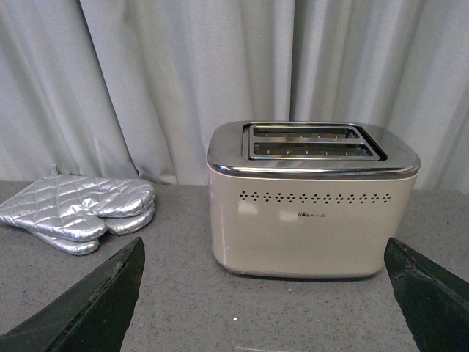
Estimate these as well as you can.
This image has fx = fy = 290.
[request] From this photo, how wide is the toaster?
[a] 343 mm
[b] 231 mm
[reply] [b]
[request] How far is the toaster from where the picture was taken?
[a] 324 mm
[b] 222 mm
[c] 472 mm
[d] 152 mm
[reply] [a]
